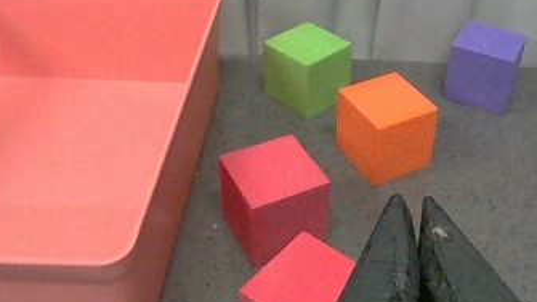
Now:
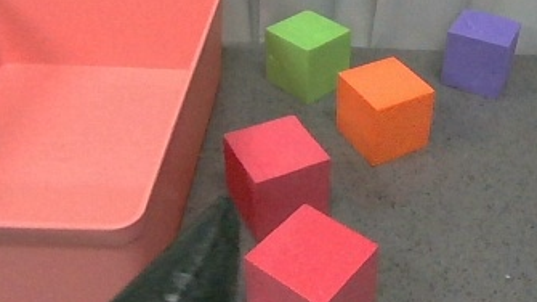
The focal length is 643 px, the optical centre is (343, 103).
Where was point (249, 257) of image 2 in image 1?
[245, 290]
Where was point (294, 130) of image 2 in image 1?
[292, 152]
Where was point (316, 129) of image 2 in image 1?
[315, 147]
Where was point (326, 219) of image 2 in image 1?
[324, 247]
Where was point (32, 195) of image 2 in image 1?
[21, 216]
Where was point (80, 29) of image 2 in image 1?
[74, 42]
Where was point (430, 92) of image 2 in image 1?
[433, 110]
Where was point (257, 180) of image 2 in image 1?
[254, 206]
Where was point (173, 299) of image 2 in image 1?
on the gripper
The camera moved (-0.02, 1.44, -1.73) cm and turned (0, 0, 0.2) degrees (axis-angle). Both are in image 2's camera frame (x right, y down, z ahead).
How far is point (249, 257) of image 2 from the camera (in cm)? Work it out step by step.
In image 1: (245, 290)
Lens distortion: small
Without the rotation = (245, 290) rotated by (0, 0, -0.2) degrees = (246, 290)
Disparity in y = 290 − 257 = 33 px
Pixels from centre = 290 − 103 = 187 px
Depth = (focal length × move down − pixels from centre × move ahead) ÷ disparity = (643 × 1.44 − 187 × (-1.73)) ÷ 33 = (925.92 − (-323.51)) ÷ 33 = 1249.43 ÷ 33 = 37.9 cm
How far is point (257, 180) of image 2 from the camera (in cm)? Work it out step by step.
In image 1: (254, 206)
Lens distortion: small
Without the rotation = (254, 206) rotated by (0, 0, -0.2) degrees = (254, 206)
Disparity in y = 206 − 180 = 26 px
Pixels from centre = 206 − 103 = 103 px
Depth = (focal length × move down − pixels from centre × move ahead) ÷ disparity = (643 × 1.44 − 103 × (-1.73)) ÷ 26 = (925.92 − (-178.19)) ÷ 26 = 1104.11 ÷ 26 = 42.5 cm
